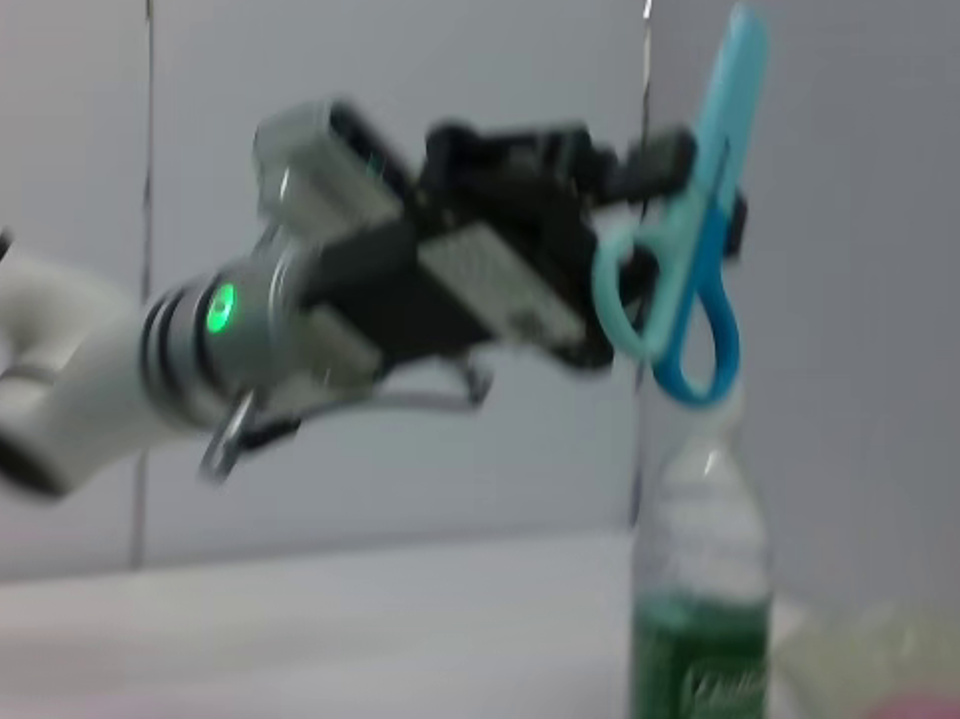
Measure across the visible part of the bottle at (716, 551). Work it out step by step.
Real span ≈ 5.6 cm
Opposite edges: (634, 550), (767, 553)
Span in pixels = √((767 - 634)² + (553 - 550)²) = 133 px
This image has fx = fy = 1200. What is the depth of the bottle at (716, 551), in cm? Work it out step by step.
Depth = focal length × real span / span in pixels = 1200 × 5.6 / 133 = 50.5 cm
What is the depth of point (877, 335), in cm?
76.1
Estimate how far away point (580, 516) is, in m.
1.015
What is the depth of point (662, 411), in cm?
100.2
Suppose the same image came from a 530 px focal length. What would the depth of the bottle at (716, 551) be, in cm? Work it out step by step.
Depth = focal length × real span / span in pixels = 530 × 5.6 / 133 = 22.3 cm
